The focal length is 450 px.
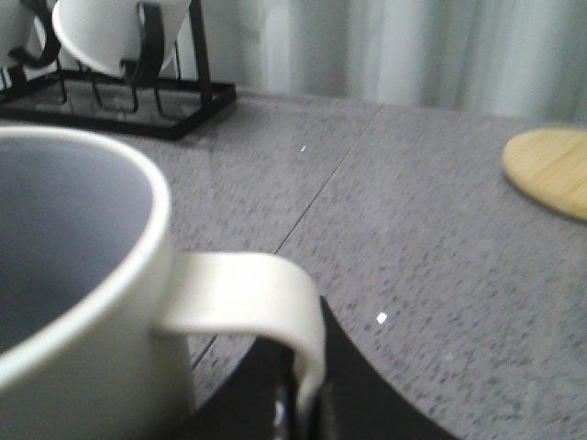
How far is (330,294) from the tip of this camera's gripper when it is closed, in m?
0.099

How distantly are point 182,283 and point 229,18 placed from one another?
0.480 metres

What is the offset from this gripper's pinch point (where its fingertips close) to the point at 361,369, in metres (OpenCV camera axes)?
(0.009, -0.004, -0.037)

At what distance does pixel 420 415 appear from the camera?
65mm

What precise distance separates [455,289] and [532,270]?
45 millimetres

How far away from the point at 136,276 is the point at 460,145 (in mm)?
345

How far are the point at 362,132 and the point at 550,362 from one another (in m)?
0.248

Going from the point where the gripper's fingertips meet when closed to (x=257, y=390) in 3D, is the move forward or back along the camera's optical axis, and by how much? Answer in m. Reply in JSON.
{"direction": "back", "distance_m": 0.042}

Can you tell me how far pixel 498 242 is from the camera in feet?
0.823

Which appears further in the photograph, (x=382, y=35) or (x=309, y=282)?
(x=382, y=35)

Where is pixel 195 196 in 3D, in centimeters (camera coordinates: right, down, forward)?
(-6.2, -0.8, 29.4)

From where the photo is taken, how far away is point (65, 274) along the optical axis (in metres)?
0.111

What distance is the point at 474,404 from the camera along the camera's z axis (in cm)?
16.5

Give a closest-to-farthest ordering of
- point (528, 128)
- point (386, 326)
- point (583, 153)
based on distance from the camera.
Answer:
1. point (386, 326)
2. point (583, 153)
3. point (528, 128)

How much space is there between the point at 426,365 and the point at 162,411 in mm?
125

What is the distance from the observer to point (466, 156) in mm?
347

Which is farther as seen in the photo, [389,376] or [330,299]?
[330,299]

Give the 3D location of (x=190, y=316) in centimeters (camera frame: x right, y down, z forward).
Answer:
(-1.6, 1.7, 7.1)

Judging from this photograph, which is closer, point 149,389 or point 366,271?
point 149,389

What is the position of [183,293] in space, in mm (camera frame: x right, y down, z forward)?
(-18, 14, 75)

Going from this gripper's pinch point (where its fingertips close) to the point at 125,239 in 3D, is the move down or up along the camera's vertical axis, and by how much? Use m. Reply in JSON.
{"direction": "up", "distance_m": 0.025}

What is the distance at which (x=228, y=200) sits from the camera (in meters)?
0.290

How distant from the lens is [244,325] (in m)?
0.070

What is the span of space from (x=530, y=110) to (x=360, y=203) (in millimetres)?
260

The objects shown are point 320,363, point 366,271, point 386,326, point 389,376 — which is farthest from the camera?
point 366,271

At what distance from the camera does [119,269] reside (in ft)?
0.212

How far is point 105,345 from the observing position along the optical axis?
6.1cm
